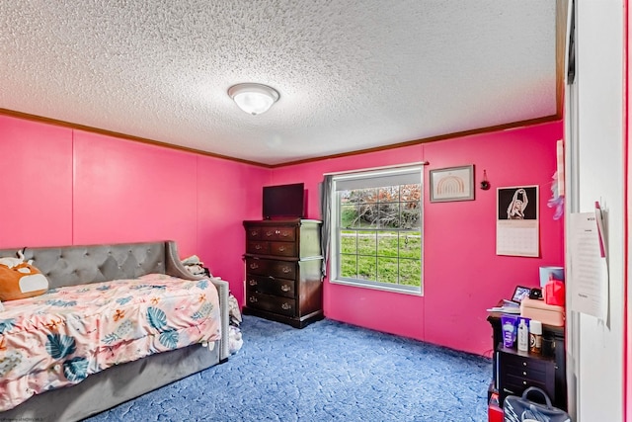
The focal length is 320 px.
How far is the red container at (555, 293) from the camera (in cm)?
202.5
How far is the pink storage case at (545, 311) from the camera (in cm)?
197.6
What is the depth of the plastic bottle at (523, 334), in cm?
196.3
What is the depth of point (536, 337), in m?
1.936
